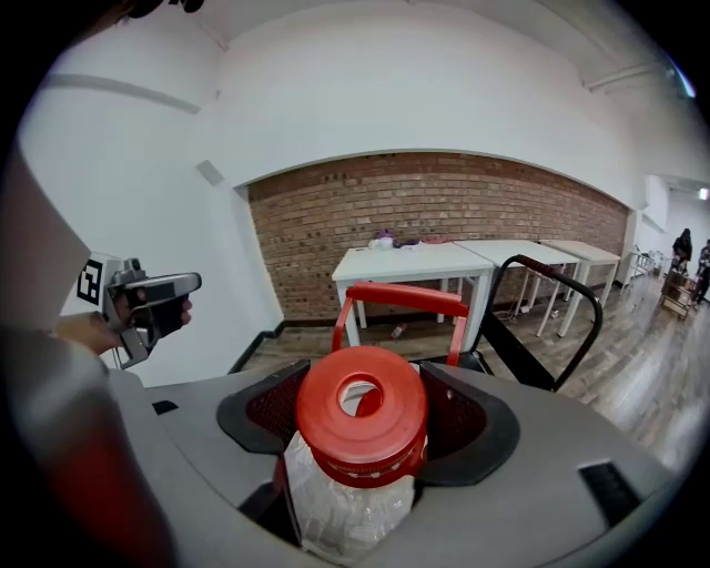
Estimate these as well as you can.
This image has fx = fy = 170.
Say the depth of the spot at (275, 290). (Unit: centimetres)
Maybe 153.9 centimetres.
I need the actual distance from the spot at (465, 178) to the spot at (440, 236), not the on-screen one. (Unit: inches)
Somewhere around 19.9 inches.
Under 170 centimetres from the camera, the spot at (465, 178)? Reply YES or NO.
YES
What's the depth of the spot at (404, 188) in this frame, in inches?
44.0 inches or so.
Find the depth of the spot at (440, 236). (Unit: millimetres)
1237 millimetres from the camera.
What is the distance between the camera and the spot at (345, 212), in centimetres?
Roughly 121.5 centimetres.
